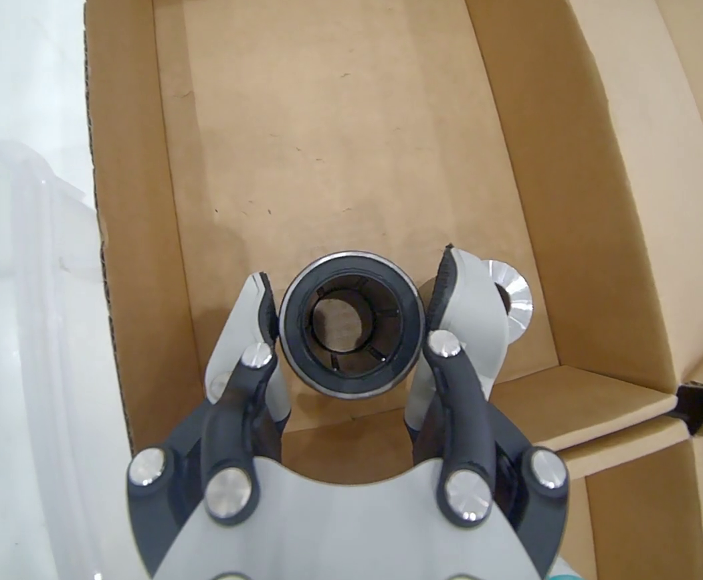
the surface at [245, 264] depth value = 7.0 inches.
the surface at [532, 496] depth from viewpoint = 2.5 inches.
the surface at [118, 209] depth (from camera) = 4.8 inches.
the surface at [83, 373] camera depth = 6.8 inches.
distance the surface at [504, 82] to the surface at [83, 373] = 11.5 inches.
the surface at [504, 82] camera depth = 7.1 inches.
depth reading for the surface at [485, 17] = 7.1 inches.
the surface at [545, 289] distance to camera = 7.3 inches.
